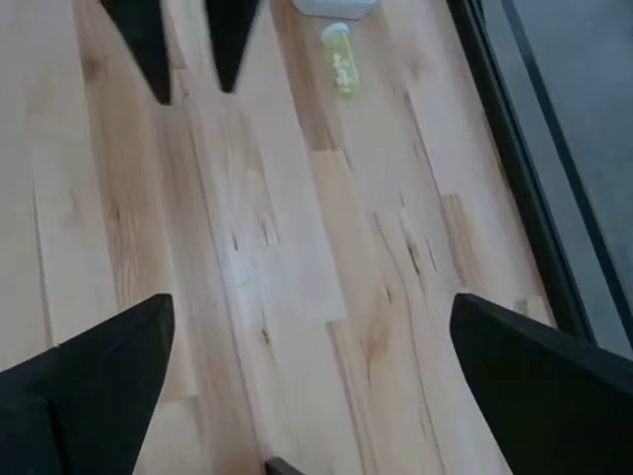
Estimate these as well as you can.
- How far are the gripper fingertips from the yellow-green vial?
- 37.7 centimeters
